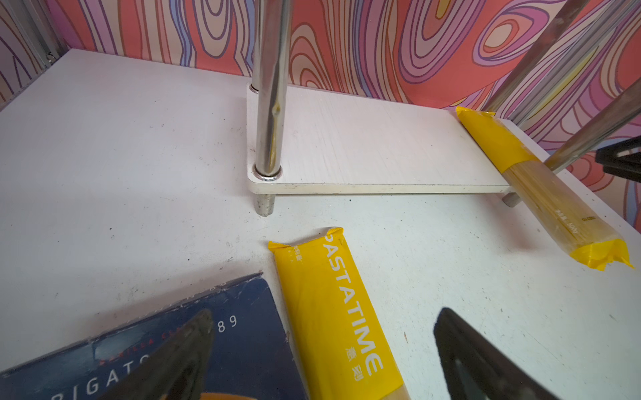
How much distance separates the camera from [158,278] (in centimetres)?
21.0

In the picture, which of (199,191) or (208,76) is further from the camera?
(208,76)

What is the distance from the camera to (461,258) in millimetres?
315

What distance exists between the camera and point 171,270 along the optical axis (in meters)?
0.218

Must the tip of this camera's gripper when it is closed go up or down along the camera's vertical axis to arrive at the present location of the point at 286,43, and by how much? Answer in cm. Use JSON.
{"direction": "up", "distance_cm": 14.6}

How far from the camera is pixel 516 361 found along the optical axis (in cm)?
24.5

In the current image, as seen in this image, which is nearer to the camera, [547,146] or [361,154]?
[361,154]

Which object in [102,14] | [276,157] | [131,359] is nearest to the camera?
[131,359]

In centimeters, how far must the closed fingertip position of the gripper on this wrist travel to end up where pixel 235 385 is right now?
8.1

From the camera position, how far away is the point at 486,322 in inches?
10.37

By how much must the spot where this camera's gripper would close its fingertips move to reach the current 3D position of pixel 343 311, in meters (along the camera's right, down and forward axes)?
(0.020, 0.048, 0.112)

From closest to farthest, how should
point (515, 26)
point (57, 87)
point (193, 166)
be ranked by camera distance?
point (193, 166) < point (57, 87) < point (515, 26)

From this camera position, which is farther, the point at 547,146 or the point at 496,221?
the point at 547,146

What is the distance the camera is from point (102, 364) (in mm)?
120

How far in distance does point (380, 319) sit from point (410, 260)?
0.285 ft

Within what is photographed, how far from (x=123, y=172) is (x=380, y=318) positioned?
1.104ft

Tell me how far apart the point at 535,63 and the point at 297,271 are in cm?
53.6

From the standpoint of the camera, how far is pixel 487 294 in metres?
0.288

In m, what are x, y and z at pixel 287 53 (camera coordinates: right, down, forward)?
(-0.024, -0.092, 0.154)

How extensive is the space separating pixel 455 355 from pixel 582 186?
778mm

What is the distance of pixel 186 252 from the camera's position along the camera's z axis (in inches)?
9.10

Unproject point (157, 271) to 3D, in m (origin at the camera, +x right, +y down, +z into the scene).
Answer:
(-0.158, 0.067, 0.214)

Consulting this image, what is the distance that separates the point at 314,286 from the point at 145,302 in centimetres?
15.0

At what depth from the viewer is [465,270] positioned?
303 millimetres

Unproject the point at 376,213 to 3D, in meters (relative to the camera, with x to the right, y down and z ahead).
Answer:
(0.080, 0.023, 0.329)

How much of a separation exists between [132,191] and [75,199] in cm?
4.8

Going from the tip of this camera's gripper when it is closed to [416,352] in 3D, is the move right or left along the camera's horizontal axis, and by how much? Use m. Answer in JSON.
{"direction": "right", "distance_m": 0.095}
